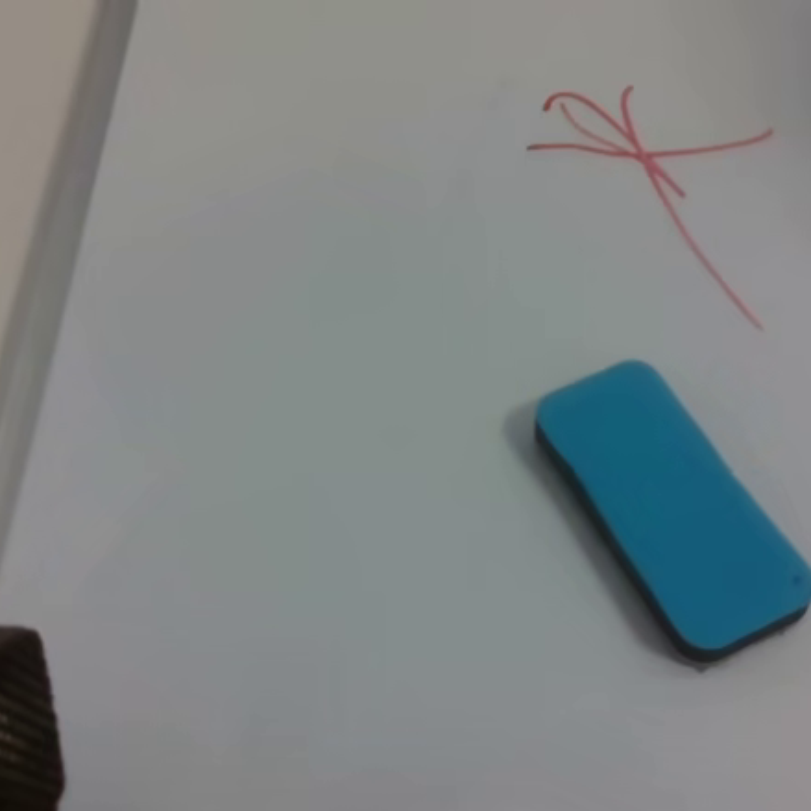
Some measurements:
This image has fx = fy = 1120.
Need the eraser near column 677, row 505's length. 10.4 centimetres
How far should the jaws open to grab the eraser near column 677, row 505? 4.7 centimetres
What's the distance to the eraser near column 677, row 505 from the camera position? 37.0 centimetres
